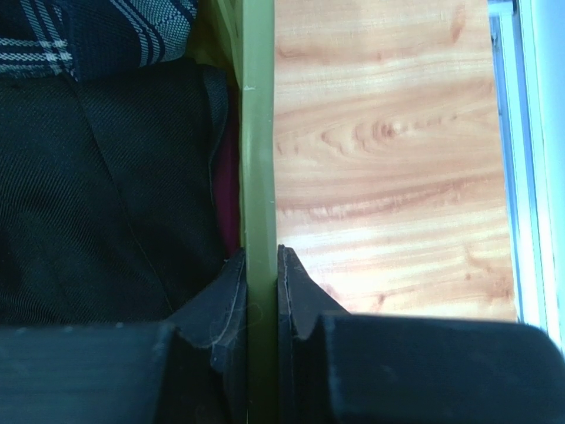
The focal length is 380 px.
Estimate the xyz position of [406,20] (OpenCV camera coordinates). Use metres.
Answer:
(0.091, -0.140, 0.282)

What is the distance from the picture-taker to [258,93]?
10.4 cm

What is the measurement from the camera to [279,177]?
0.27 meters

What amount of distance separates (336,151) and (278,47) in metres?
0.09

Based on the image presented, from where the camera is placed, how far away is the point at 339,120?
279mm

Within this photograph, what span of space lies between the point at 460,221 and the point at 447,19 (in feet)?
0.49

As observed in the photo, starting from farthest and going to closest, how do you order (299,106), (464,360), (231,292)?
(299,106) → (231,292) → (464,360)

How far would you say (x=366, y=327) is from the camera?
3.5 centimetres

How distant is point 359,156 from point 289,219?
0.07 meters

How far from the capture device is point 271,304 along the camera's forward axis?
10.4cm

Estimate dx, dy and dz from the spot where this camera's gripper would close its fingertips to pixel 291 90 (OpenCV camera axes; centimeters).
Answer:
(1.5, -10.4, 12.5)

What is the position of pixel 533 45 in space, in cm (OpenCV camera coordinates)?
(20.3, -13.5, 31.6)

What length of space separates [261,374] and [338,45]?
0.807 feet

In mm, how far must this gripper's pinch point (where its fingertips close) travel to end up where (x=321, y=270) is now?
138

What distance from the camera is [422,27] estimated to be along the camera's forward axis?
283mm

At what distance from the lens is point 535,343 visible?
1.38 inches

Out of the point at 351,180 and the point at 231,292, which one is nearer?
the point at 231,292

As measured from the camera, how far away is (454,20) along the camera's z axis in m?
0.28

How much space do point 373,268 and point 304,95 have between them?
136 mm

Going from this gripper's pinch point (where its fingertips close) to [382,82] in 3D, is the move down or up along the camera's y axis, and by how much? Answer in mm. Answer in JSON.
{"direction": "up", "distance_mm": 112}

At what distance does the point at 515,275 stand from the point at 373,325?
318 mm

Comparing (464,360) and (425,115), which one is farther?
(425,115)

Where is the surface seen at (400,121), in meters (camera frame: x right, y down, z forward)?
(0.086, -0.067, 0.283)

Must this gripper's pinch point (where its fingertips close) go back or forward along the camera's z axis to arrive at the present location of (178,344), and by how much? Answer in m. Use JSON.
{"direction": "back", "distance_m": 0.113}

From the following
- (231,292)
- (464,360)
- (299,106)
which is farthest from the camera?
(299,106)

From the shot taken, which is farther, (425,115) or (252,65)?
(425,115)

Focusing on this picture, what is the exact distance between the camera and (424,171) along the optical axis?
28.6cm
